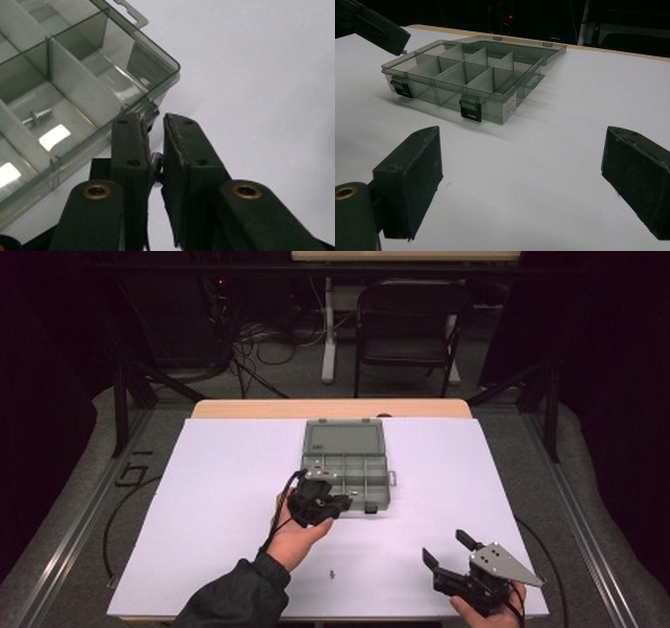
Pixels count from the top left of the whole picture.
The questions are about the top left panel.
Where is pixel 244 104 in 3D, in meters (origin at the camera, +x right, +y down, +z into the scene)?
(0.058, -0.016, 0.262)

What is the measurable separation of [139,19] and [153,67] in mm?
38

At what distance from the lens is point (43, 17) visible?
0.24 meters

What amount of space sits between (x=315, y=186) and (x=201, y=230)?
18.8cm

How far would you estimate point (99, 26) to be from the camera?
0.714ft

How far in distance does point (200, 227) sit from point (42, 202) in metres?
0.12

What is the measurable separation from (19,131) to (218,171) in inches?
4.63

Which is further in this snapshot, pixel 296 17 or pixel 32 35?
pixel 296 17

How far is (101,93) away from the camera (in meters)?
0.18

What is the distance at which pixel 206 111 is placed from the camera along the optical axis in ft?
0.81

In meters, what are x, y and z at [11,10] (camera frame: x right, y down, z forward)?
(-0.096, -0.071, 0.196)

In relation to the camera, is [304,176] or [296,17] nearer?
[304,176]

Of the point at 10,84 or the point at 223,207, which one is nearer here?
the point at 223,207

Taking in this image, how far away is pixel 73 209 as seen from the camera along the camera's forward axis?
0.213 feet

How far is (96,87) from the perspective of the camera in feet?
0.60

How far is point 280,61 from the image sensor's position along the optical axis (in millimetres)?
302

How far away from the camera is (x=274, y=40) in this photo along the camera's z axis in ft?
1.03
